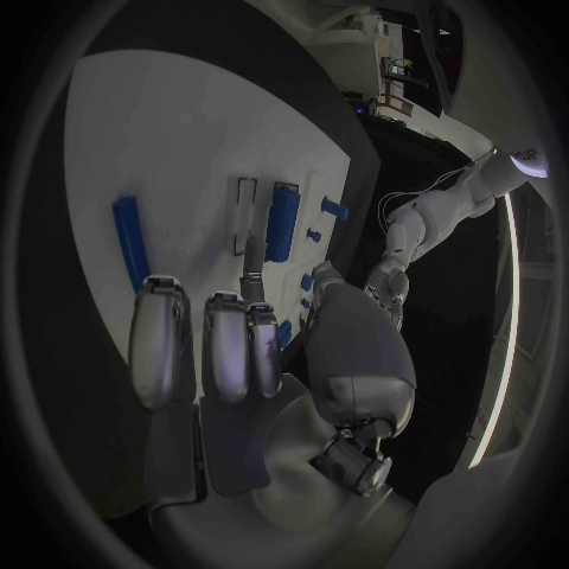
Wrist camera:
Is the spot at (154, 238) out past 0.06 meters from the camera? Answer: yes
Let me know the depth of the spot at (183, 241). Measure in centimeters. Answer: Close to 10.5 centimeters.
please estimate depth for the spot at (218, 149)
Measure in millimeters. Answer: About 98 millimeters.
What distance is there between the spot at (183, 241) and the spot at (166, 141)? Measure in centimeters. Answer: Best guess: 5.8 centimeters.
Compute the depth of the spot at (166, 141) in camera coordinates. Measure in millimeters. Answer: Roughly 69 millimeters from the viewpoint.
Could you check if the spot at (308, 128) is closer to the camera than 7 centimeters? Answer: no
